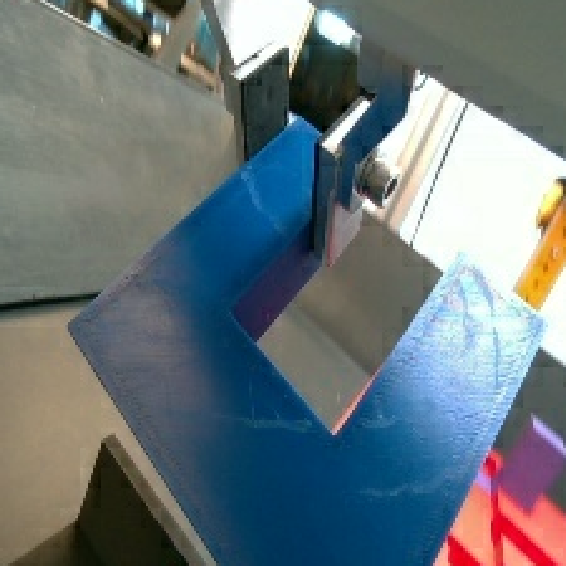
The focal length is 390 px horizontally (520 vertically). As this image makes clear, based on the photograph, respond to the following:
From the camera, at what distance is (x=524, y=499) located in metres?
0.363

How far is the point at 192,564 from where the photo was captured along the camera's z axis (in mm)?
164

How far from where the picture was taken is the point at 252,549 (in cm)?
12.7

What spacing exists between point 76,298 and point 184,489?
0.250 m

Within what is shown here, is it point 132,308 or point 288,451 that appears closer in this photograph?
point 288,451

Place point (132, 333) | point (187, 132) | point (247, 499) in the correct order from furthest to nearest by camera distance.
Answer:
point (187, 132), point (132, 333), point (247, 499)

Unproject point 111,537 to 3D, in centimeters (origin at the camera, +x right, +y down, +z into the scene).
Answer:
(-8.2, 9.1, 18.4)

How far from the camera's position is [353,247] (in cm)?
57.6

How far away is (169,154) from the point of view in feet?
1.541

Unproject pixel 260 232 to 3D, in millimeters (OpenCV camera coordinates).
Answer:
(-11, -18, 183)

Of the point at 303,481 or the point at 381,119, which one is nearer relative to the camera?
the point at 303,481

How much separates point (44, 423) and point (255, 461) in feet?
0.546

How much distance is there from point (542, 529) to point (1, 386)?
44.3 centimetres

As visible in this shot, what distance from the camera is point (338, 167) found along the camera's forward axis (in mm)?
164

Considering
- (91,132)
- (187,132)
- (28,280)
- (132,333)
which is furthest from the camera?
(187,132)

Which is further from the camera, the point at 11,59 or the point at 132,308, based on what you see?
the point at 11,59

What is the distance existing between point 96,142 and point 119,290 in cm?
25.9

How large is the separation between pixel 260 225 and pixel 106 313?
0.073 metres

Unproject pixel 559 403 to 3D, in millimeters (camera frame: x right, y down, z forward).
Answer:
(333, 109, 474)

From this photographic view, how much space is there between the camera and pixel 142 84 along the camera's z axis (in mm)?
449

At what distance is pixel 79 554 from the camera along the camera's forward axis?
0.186 m

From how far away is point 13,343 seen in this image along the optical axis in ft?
0.870

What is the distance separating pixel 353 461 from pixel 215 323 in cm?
6.8
